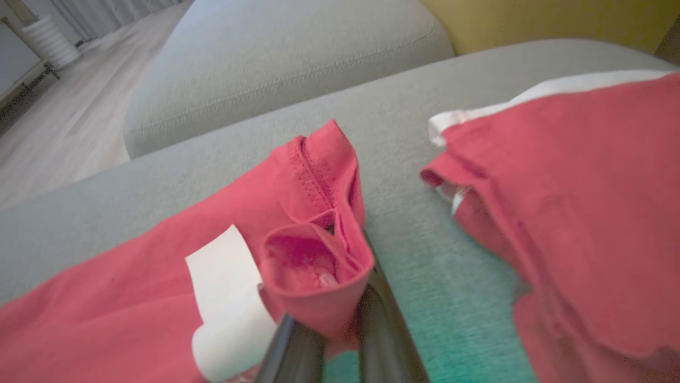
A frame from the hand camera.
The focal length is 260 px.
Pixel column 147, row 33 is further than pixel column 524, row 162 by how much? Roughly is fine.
205cm.
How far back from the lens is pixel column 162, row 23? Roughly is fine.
223cm.
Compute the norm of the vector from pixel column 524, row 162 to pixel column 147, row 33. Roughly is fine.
308cm.
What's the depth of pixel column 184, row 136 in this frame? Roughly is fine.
39cm.
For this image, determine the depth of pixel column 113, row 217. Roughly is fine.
20cm.
